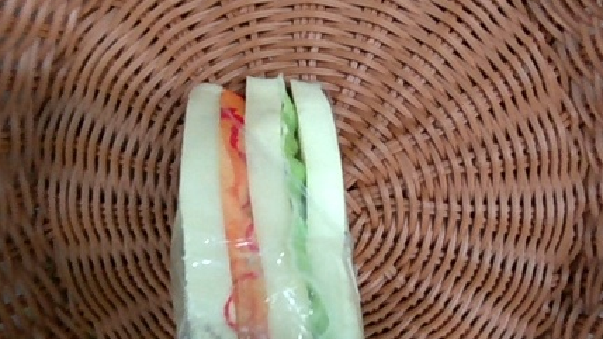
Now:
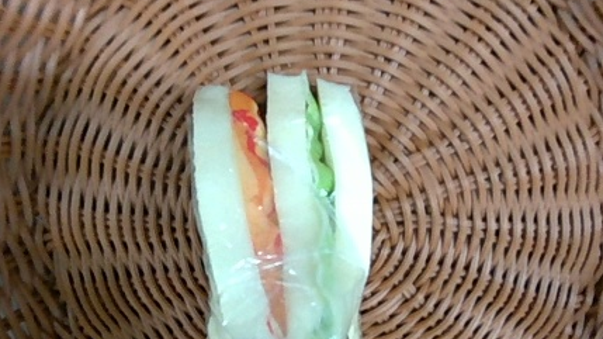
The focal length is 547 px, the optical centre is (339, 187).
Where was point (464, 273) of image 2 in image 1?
[442, 254]
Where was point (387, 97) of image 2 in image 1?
[364, 87]
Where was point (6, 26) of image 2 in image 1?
[3, 27]
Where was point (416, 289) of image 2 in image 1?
[397, 270]
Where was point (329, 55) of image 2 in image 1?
[308, 48]
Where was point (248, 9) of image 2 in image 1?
[230, 6]
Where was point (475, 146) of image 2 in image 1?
[449, 133]
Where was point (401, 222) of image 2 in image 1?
[380, 207]
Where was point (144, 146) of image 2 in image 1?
[135, 139]
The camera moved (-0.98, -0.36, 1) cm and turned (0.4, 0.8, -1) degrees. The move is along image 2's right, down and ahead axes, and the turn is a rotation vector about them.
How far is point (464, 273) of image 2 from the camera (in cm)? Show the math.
Same point in image 1: (442, 254)
Lens distortion: small
With the camera's turn undone = (442, 254) rotated by (-0.4, -0.8, 1) degrees = (433, 259)
Parallax in x = 433 − 464 = -31 px
Pixels from centre = 433 − 339 = 94 px
Depth = (focal length × move right − pixels from centre × move ahead) / parallax = (547 × (-0.98) − 94 × 1) / (-31) = (-536.06 − 94) / (-31) = -630.06 / (-31) = 20.3 cm
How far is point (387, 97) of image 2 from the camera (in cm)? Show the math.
Same point in image 1: (364, 87)
Lens distortion: small
With the camera's turn undone = (364, 87) rotated by (-0.4, -0.8, 1) degrees = (358, 91)
Parallax in x = 358 − 387 = -29 px
Pixels from centre = 358 − 339 = 19 px
Depth = (focal length × move right − pixels from centre × move ahead) / parallax = (547 × (-0.98) − 19 × 1) / (-29) = (-536.06 − 19) / (-29) = -555.06 / (-29) = 19.1 cm
